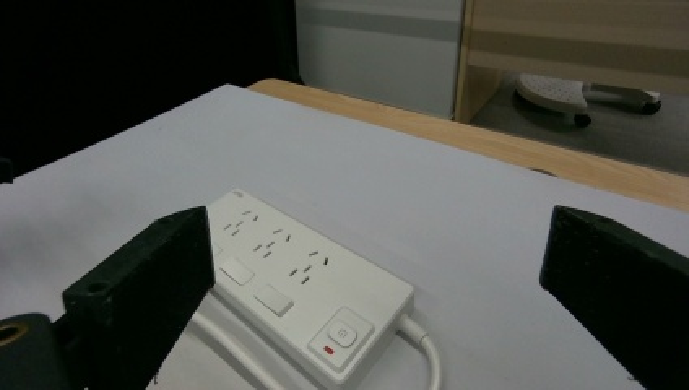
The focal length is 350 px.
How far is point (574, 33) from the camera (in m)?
1.168
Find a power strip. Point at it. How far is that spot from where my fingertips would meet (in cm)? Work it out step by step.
Where the fingertips would meet: at (371, 215), depth ~ 11.2 cm
Power strip: at (324, 303), depth ~ 24.9 cm
Forward = object depth - fingertip depth = 24.9 - 11.2 = 13.7 cm
Right of the fingertips ~ -2.3 cm
Down from the fingertips ~ 7.0 cm
Total distance = sqrt(forward**2 + right**2 + down**2) = sqrt(13.7**2 + (-2.3)**2 + 7.0**2) = 15.6 cm
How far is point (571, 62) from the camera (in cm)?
122.2
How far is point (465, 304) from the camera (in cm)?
26.6
